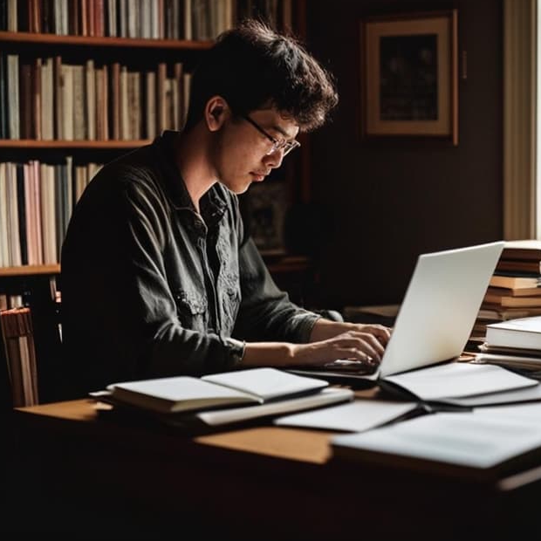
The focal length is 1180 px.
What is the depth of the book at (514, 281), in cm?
287.3
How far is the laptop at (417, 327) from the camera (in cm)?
218.2
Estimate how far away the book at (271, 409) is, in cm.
182.8
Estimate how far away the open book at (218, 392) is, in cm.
188.5
